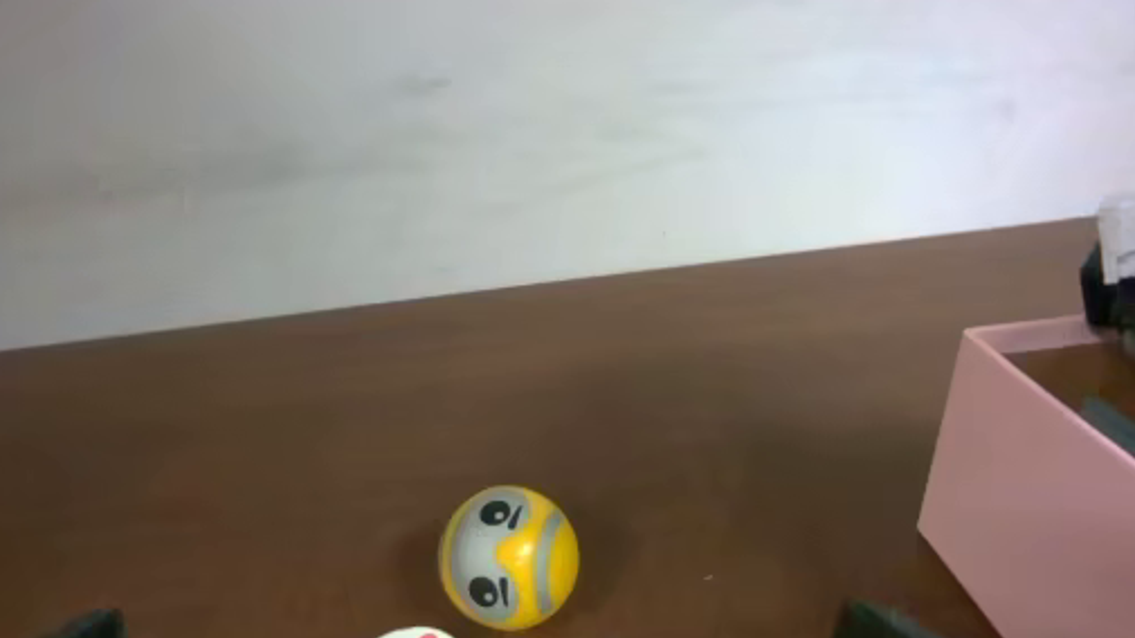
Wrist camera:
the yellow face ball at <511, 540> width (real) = 5.6 centimeters
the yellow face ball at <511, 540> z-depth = 28.2 centimeters
